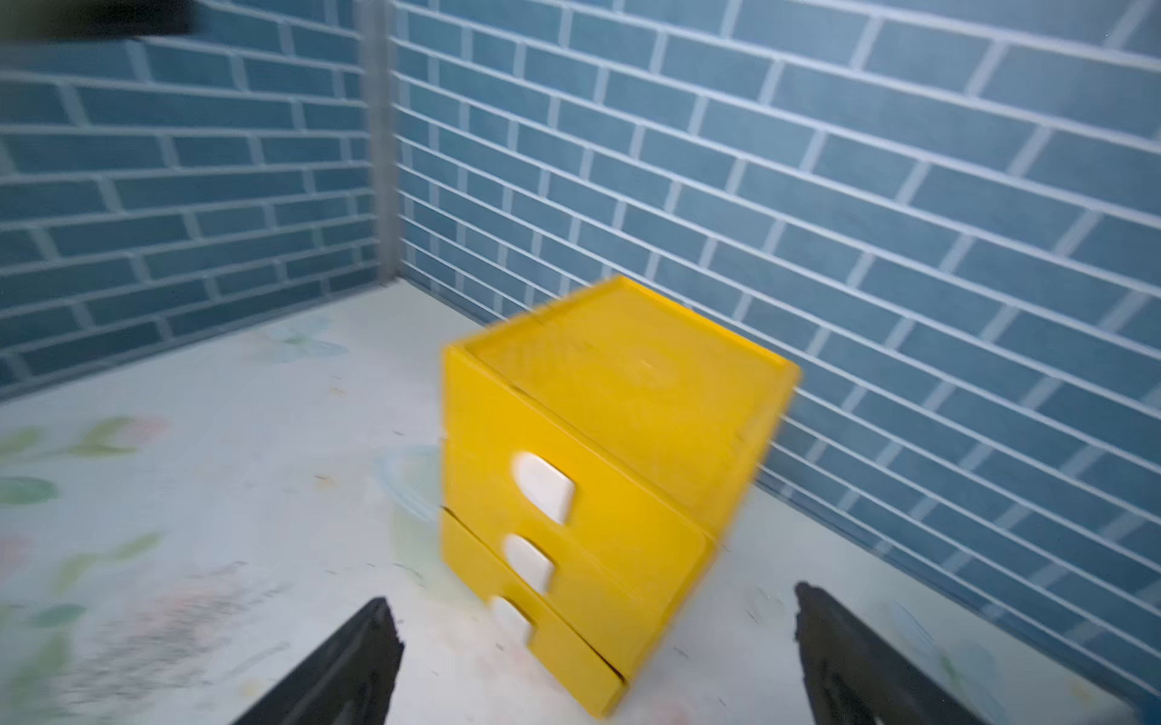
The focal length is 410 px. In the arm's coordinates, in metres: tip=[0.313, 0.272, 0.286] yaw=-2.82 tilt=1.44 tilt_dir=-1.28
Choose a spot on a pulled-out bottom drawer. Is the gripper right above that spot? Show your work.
Pulled-out bottom drawer: at (574, 663)
Going straight down, the gripper lands: below the image
Error right in the image: about 0.040 m
Error up in the image: about 0.087 m
Image right, in the arm's axes = (cos(yaw), sin(yaw)) = (cos(-2.82), sin(-2.82)) = (-0.949, -0.316)
Image up, in the arm's axes = (-sin(yaw), cos(yaw)) = (0.316, -0.949)
Move = error right * image right + error up * image up = 0.040 * (-0.949, -0.316) + 0.087 * (0.316, -0.949) = (-0.010, -0.095) m
New position = tip + move = (0.313, 0.272) + (-0.010, -0.095) = (0.303, 0.177) m
Distance to move = sqrt((-0.010)^2 + (-0.095)^2) = 0.096 m
Lined up (within 0.02 m)? 0.096 >= 0.02, so no
